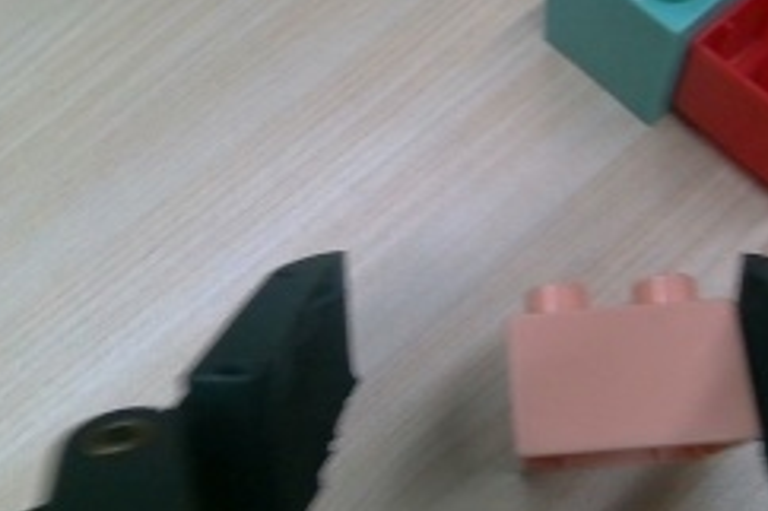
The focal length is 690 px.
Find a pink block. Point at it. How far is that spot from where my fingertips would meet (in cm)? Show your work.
Where the fingertips would meet: at (540, 316), depth ≈ 11.4 cm
Pink block: at (626, 385), depth ≈ 8.3 cm
Forward = object depth - fingertip depth = 8.3 - 11.4 = -3.1 cm
Right of the fingertips ≈ 0.8 cm
Down from the fingertips ≈ 0.6 cm
Straight-line distance = sqrt(forward^2 + right^2 + down^2) = sqrt((-3.1)^2 + 0.8^2 + 0.6^2) = 3.3 cm
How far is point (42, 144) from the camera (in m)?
0.151
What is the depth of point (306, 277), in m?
0.088
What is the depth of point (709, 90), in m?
0.125
